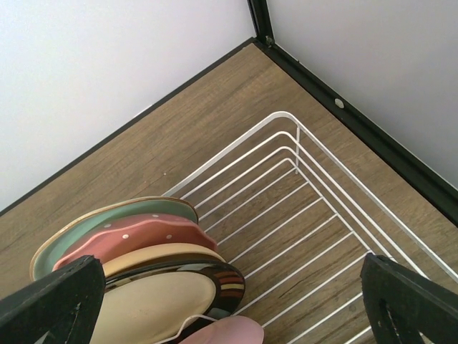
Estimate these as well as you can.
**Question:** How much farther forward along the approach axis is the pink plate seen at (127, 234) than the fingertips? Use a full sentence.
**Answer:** The pink plate seen at (127, 234) lies ahead of the gripper tips, along the gripper axis, by 0.145 meters.

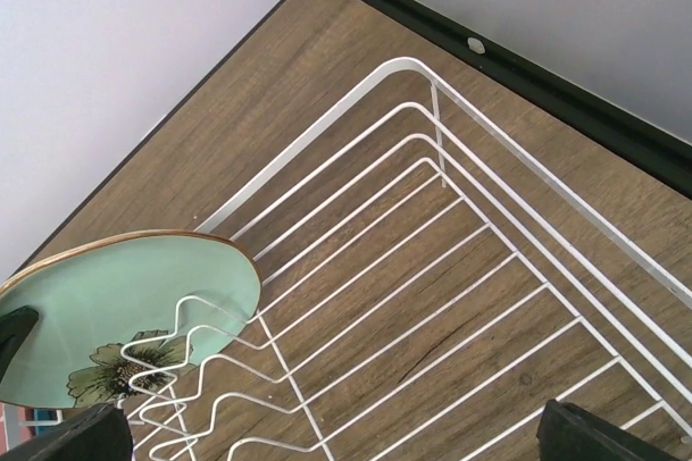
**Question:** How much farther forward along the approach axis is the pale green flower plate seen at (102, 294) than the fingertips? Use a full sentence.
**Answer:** The pale green flower plate seen at (102, 294) lies ahead of the gripper tips, along the gripper axis, by 0.182 meters.

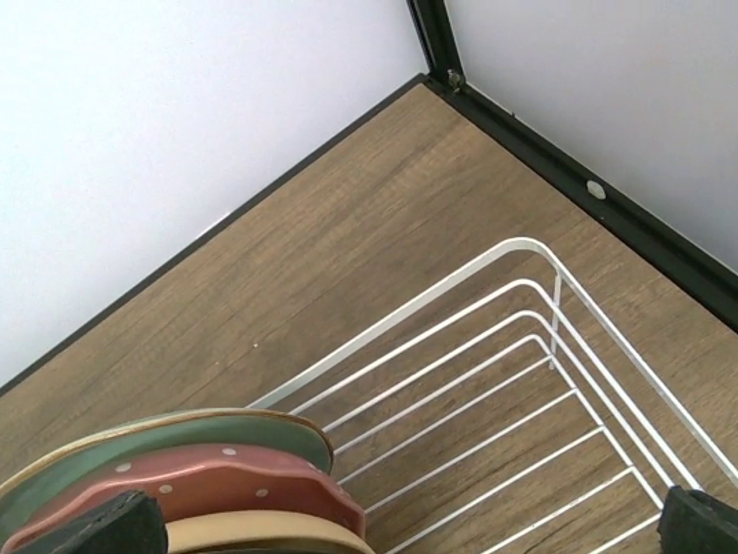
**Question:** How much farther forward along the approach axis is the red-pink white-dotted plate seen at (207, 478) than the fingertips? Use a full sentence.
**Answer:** The red-pink white-dotted plate seen at (207, 478) lies ahead of the gripper tips, along the gripper axis, by 0.121 meters.

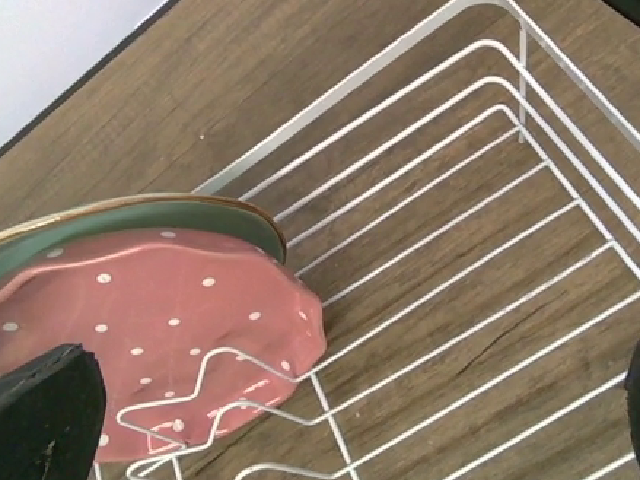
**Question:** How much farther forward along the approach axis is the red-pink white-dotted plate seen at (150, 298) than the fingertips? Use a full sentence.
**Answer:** The red-pink white-dotted plate seen at (150, 298) lies ahead of the gripper tips, along the gripper axis, by 0.154 meters.

